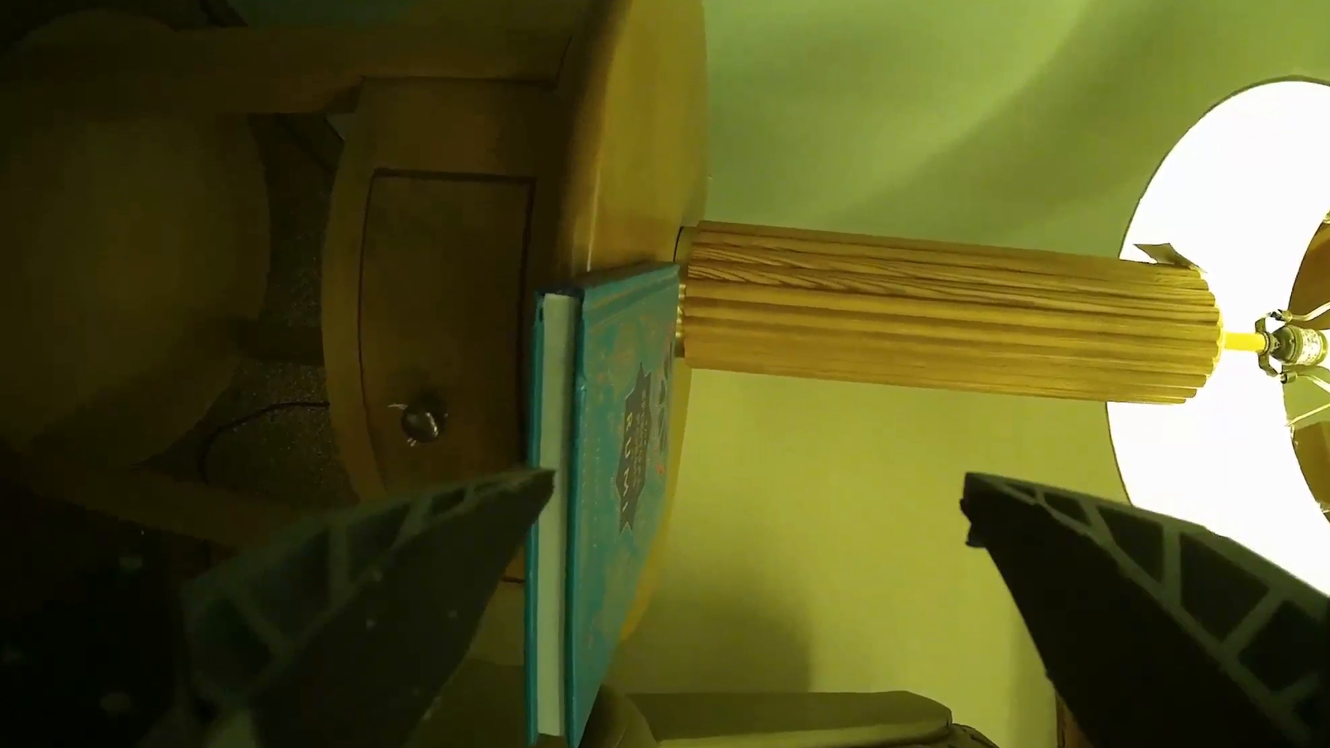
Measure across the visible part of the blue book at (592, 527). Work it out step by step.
Physical size ~ 16.6 cm
Endpoints: (578, 742), (609, 274)
Size in pixels = sqrt((609 - 578)**2 + (742 - 274)**2) = 469 px
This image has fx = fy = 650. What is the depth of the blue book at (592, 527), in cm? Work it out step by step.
Distance = focal length * physical size / size in pixels = 650 * 16.6 / 469 = 23.0 cm
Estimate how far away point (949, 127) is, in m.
0.850
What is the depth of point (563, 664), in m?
0.206
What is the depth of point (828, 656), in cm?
114.4
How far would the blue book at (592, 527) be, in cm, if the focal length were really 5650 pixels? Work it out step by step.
Distance = focal length * physical size / size in pixels = 5650 * 16.6 / 469 = 200.0 cm
